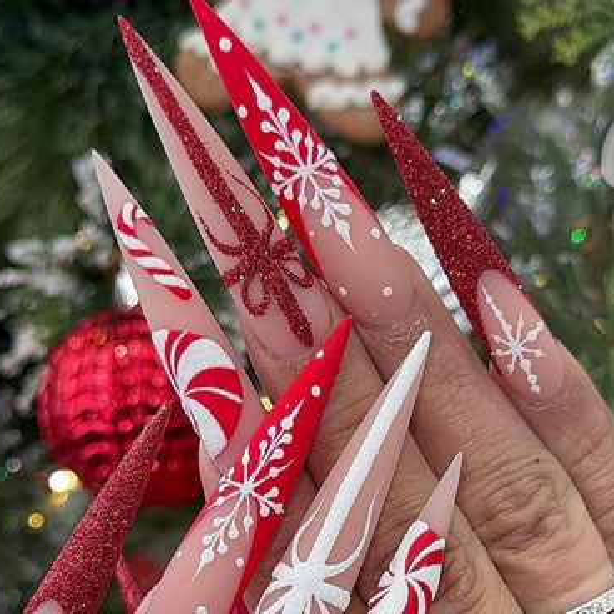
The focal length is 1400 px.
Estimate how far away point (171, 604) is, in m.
0.211
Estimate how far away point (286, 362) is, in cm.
21.7
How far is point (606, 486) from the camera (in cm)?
23.2
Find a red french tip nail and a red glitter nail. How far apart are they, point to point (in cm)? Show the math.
Red french tip nail: pixel (95, 546), depth ~ 21.1 cm
Red glitter nail: pixel (252, 241), depth ~ 21.4 cm
Gap in the image plane ~ 5.2 cm
Depth gap = 21.4 - 21.1 = 0.3 cm
Straight-line distance = sqrt(gap in the image plane**2 + depth gap**2) = sqrt(5.2**2 + 0.3**2) = 5.2 cm
